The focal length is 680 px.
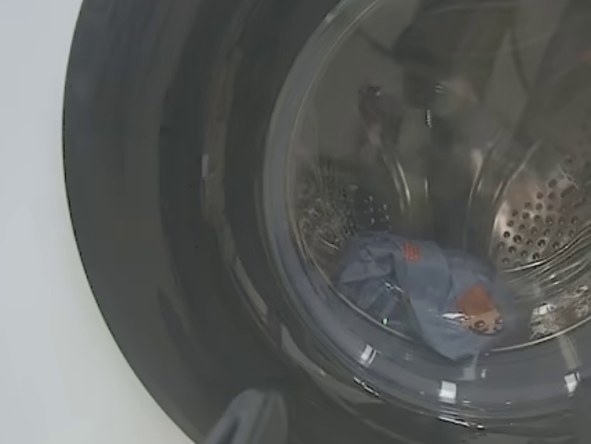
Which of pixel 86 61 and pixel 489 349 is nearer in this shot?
pixel 86 61

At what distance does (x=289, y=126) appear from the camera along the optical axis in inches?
14.85

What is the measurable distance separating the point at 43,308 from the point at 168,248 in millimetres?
97

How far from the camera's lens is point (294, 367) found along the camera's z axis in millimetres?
407

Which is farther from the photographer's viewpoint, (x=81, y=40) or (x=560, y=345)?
(x=560, y=345)

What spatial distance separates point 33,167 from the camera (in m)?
0.392

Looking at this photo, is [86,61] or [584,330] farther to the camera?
[584,330]

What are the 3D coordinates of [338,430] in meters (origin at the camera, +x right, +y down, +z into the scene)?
(0.026, 0.129, 0.406)

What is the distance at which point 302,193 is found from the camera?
0.411 meters

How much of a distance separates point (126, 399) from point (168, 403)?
0.045m

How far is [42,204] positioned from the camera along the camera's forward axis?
1.308 feet

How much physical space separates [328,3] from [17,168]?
7.37 inches

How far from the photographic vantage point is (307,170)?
40.6 cm

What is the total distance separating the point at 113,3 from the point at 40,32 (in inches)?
2.36

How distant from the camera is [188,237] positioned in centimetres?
37.9

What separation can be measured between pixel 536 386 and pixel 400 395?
9.9 centimetres

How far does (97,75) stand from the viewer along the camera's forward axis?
0.340m

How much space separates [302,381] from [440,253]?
0.130 metres

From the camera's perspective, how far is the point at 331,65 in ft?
1.218

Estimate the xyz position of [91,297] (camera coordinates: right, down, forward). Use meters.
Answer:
(-0.115, 0.045, 0.415)

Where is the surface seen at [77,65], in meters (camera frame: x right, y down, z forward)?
(-0.098, -0.071, 0.342)
